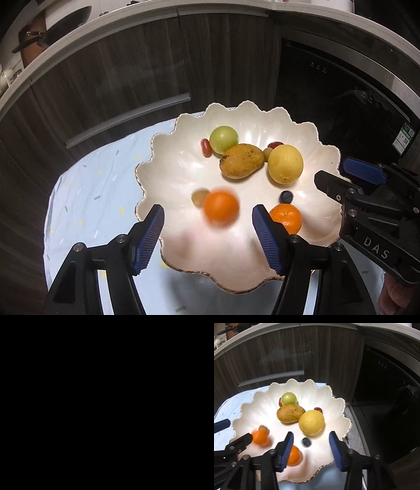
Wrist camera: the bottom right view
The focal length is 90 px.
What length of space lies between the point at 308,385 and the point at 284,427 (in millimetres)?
142

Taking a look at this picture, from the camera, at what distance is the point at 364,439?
630 mm

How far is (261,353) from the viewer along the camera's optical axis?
45.7cm

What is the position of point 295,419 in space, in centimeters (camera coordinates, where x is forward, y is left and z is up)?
(23.0, 5.5, -3.4)

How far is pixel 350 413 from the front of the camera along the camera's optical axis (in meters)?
0.889

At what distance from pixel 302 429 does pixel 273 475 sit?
0.148 metres

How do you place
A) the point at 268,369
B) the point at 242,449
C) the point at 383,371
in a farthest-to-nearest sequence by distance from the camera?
the point at 268,369 > the point at 383,371 > the point at 242,449

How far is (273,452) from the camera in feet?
0.219

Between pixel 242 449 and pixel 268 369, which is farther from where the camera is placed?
pixel 268 369

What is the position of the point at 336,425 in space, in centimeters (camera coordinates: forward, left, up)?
(19.7, -4.3, -4.2)

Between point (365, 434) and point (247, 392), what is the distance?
812 millimetres

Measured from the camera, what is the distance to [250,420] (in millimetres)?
218

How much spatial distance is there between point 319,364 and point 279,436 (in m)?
0.534

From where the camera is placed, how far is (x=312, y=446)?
0.195 metres

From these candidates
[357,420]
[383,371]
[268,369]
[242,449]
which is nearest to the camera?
[242,449]

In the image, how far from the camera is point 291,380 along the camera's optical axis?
0.942 ft

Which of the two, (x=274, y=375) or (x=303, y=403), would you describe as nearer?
(x=303, y=403)

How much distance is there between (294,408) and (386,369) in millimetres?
455

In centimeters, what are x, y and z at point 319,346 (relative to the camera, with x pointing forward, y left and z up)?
(50.0, -2.2, 37.3)

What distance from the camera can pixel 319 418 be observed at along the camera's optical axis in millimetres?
193

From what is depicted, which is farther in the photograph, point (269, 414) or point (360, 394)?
point (360, 394)

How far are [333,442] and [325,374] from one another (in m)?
0.621

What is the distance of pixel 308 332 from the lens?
421mm
